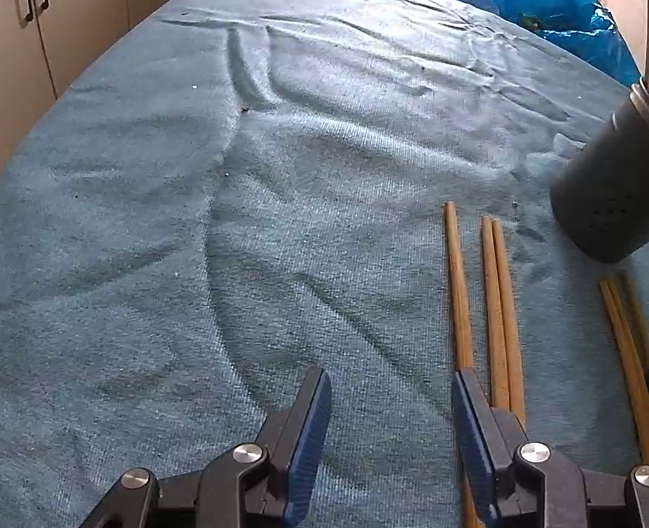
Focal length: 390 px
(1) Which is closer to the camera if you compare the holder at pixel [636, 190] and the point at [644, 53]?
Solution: holder at pixel [636, 190]
